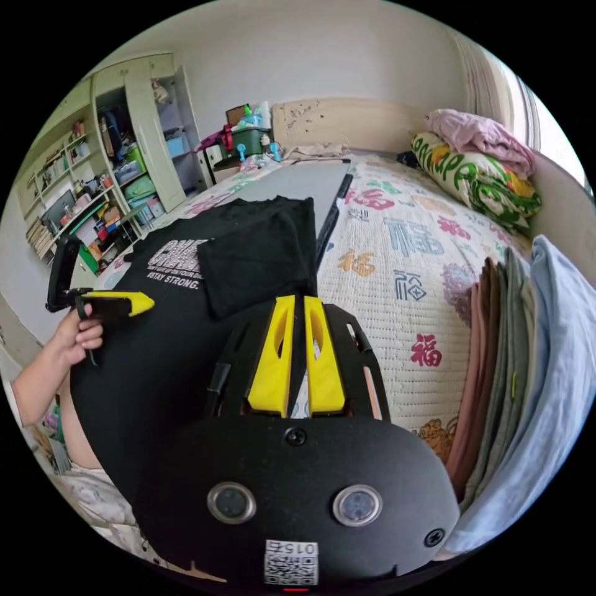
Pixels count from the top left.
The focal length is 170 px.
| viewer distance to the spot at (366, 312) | 32 cm |
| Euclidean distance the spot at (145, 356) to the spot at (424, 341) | 56 cm |
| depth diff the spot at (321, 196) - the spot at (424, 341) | 38 cm |
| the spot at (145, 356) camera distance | 28 cm |
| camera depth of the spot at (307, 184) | 80 cm |
